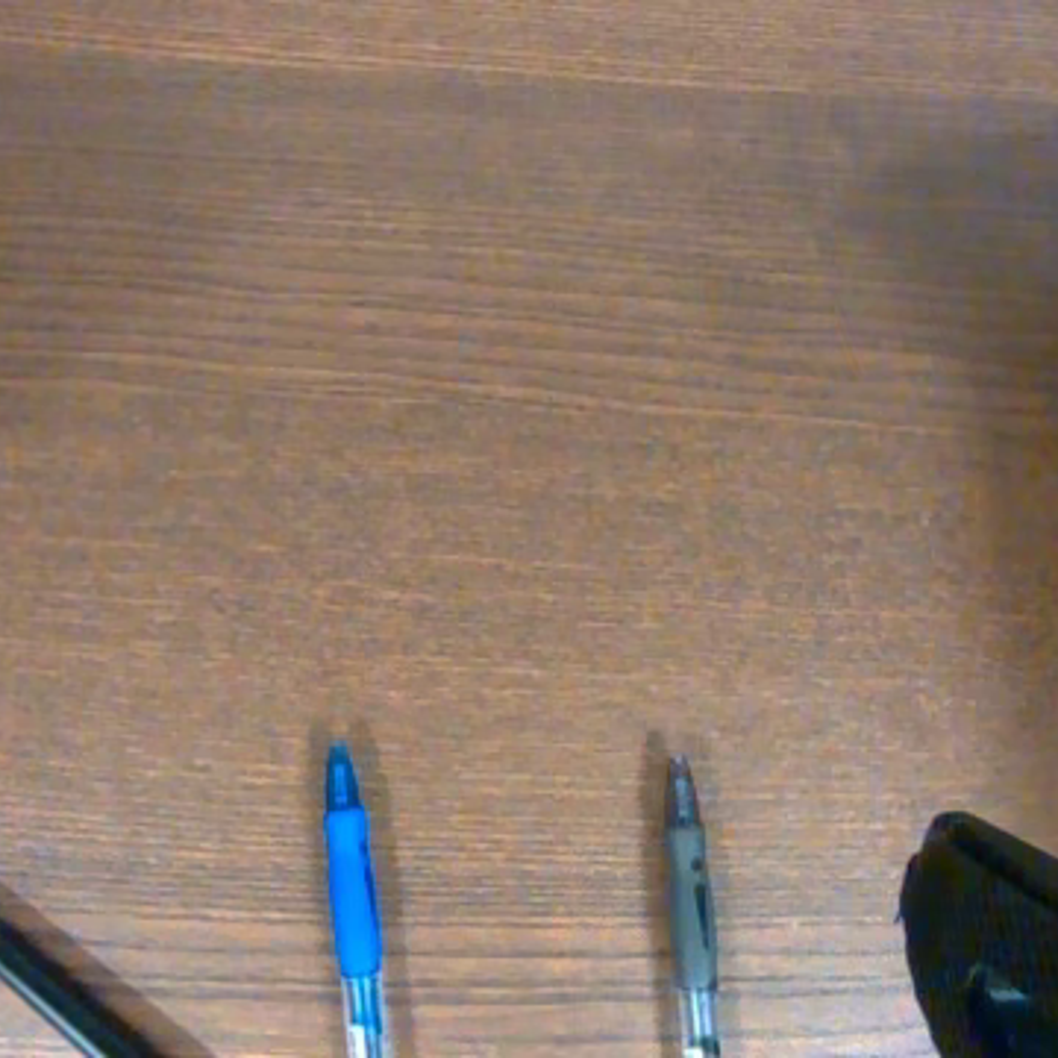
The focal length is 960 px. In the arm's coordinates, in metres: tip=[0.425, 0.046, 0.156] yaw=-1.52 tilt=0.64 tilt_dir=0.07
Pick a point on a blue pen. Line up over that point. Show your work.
Blue pen: pixel (351, 862)
Spot straight below the gripper: (466, 768)
Error right in the picture ≈ -0.029 m
Error up in the picture ≈ -0.024 m
Picture right, in the arm's axes = (cos(yaw), sin(yaw)) = (cos(-1.52), sin(-1.52)) = (0.051, -0.999)
Picture up, in the arm's axes = (-sin(yaw), cos(yaw)) = (0.999, 0.051)
Move = error right × picture right + error up × picture up = -0.029 × (0.051, -0.999) + (-0.024) × (0.999, 0.051) = (-0.025, 0.028) m
New position = tip + move = (0.425, 0.046) + (-0.025, 0.028) = (0.400, 0.074) m
Length of the move = √((-0.025)² + 0.028²) = 0.038 m
Lined up before moving (within 0.02 m)? 0.038 ≥ 0.02, so no
